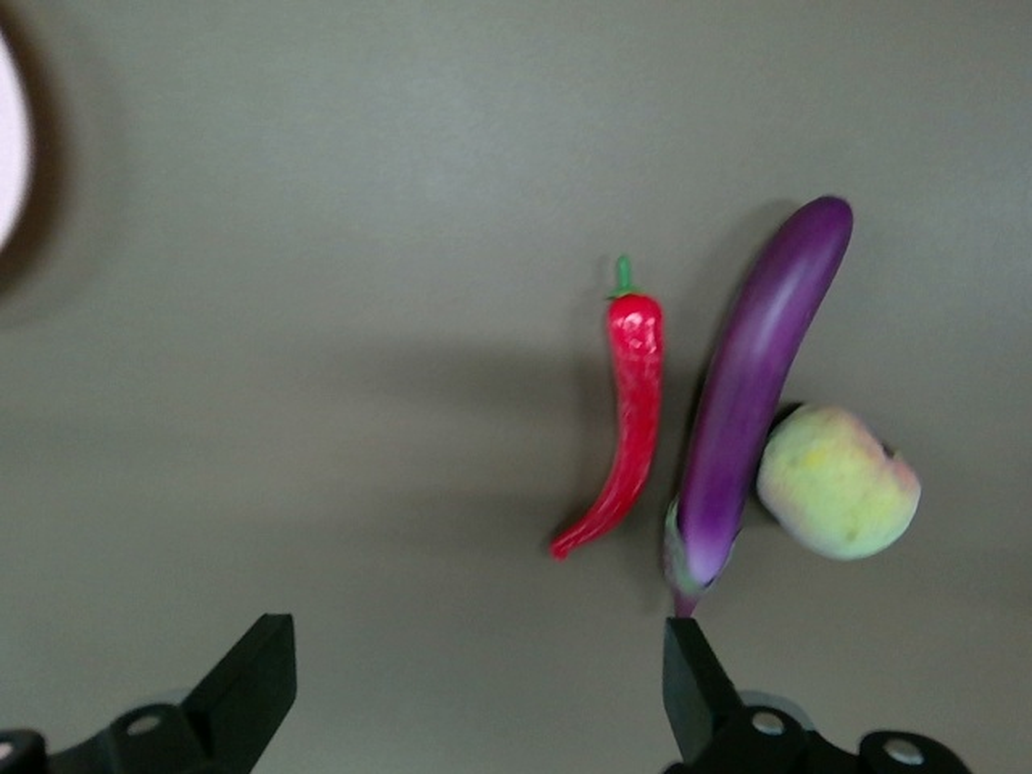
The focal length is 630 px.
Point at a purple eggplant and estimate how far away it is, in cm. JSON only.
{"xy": [786, 286], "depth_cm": 30.8}
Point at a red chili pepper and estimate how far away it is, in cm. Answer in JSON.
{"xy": [636, 315], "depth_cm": 32.1}
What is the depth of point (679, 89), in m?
0.317
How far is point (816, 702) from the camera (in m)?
0.408
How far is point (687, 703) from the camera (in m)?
0.127
